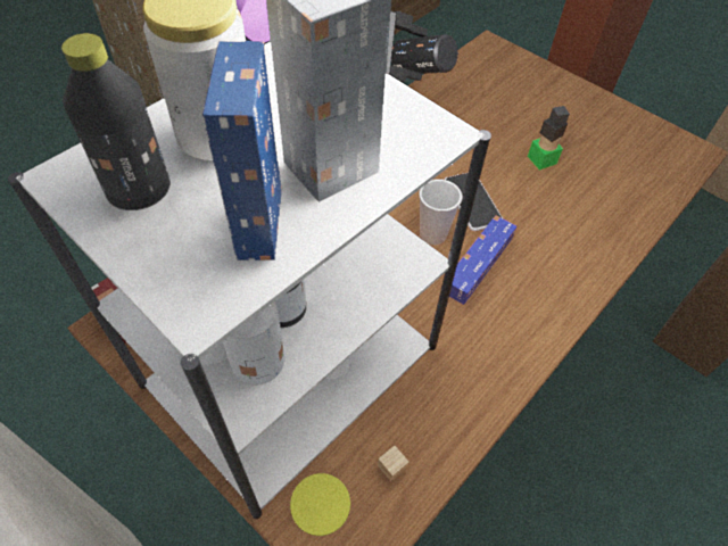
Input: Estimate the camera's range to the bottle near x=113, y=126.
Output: Approx. 50.6 centimetres
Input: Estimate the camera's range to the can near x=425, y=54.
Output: Approx. 111.2 centimetres
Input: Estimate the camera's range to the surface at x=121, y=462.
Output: Approx. 184.7 centimetres
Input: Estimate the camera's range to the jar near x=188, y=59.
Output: Approx. 52.5 centimetres
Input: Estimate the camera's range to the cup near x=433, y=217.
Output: Approx. 110.7 centimetres
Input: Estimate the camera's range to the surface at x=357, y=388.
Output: Approx. 99.5 centimetres
